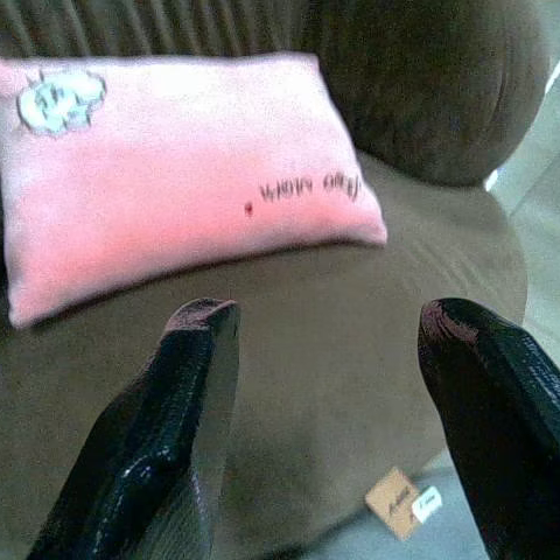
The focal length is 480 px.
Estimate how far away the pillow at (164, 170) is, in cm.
48.3
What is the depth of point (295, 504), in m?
0.421
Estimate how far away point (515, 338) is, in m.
0.074
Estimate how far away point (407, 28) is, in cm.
57.0
